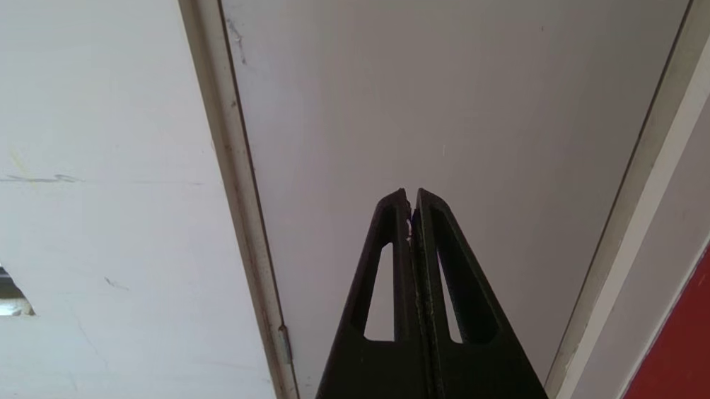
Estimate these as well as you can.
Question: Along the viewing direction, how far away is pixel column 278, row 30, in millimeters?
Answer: 535 mm

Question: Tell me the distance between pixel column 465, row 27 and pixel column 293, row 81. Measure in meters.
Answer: 0.208 m

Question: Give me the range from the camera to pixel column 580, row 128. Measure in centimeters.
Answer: 56.2 cm

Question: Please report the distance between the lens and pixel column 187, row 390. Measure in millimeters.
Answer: 947 mm

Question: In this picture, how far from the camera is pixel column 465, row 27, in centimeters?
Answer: 51.1 cm

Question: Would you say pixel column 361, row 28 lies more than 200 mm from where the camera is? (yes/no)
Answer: yes

